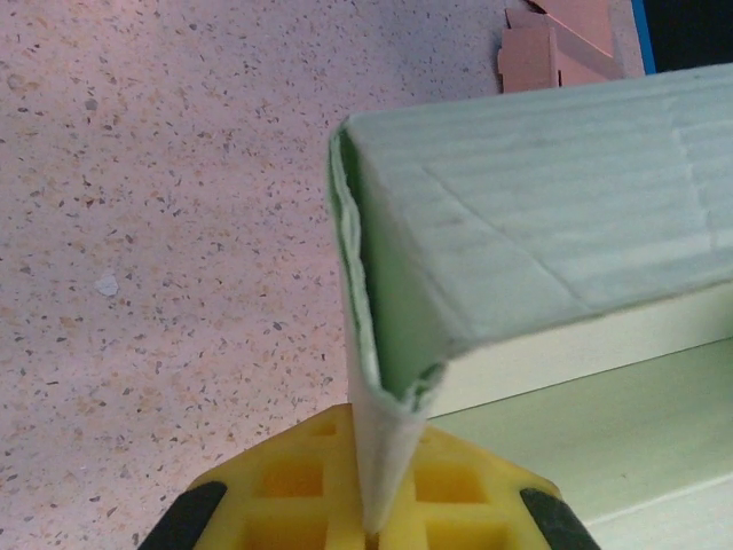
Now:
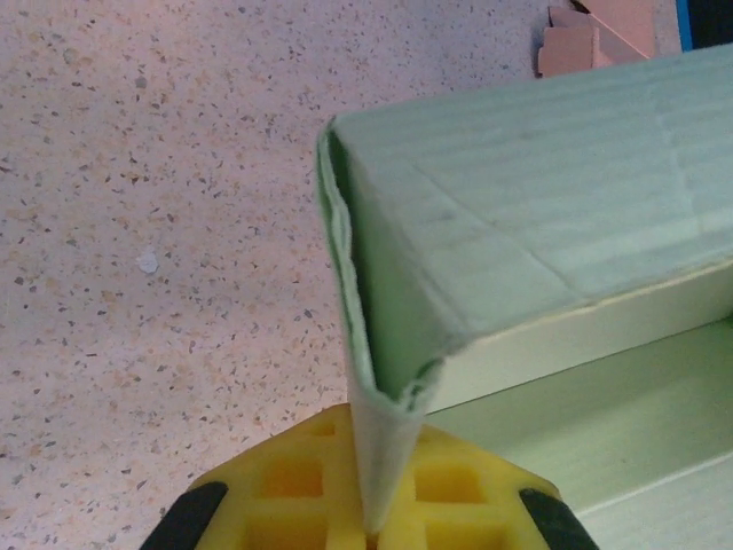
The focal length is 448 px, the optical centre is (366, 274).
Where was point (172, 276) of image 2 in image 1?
[134, 298]
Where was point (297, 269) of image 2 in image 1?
[263, 283]
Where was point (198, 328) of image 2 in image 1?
[164, 348]
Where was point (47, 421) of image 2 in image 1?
[7, 454]
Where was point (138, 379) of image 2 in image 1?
[102, 404]
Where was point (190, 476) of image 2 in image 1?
[163, 498]
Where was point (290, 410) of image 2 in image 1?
[264, 424]
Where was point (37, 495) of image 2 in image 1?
out of view
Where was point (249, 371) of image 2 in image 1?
[219, 388]
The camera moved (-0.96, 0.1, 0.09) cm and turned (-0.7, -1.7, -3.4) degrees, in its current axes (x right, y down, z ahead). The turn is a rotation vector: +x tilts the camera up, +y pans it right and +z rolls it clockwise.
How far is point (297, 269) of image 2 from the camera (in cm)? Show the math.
Same point in image 1: (263, 283)
Lens distortion: small
Corrected for the turn = (263, 283) rotated by (0.7, 1.7, 3.4) degrees = (277, 272)
Parallax in x = 277 - 297 = -20 px
Pixels from centre = 277 - 366 = -89 px
Depth = (focal length * move right - pixels from centre * move ahead) / parallax = (448 * (-0.96) - (-89) * 0.09) / (-20) = (-430.08 - (-8.01)) / (-20) = -422.07 / (-20) = 21.1 cm
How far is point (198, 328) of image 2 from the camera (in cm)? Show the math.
Same point in image 1: (164, 348)
Lens distortion: small
Corrected for the turn = (164, 348) rotated by (0.7, 1.7, 3.4) degrees = (176, 330)
Parallax in x = 176 - 198 = -22 px
Pixels from centre = 176 - 366 = -190 px
Depth = (focal length * move right - pixels from centre * move ahead) / parallax = (448 * (-0.96) - (-190) * 0.09) / (-22) = (-430.08 - (-17.1)) / (-22) = -412.98 / (-22) = 18.8 cm
